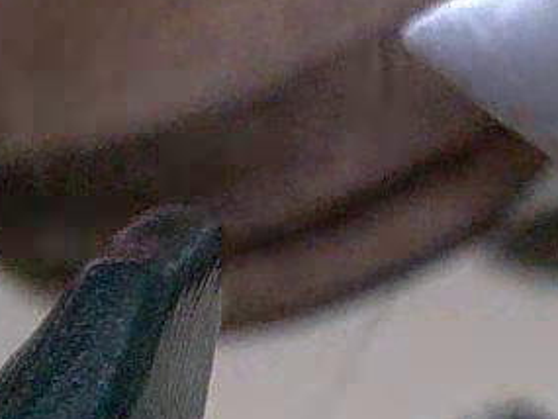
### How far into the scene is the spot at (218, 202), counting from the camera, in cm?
around 53 cm

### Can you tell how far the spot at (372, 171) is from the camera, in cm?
around 53 cm

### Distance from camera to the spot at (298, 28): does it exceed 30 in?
nope

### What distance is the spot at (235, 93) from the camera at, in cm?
around 44 cm

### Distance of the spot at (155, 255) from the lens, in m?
around 0.08 m

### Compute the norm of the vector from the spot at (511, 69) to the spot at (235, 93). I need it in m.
around 0.15 m

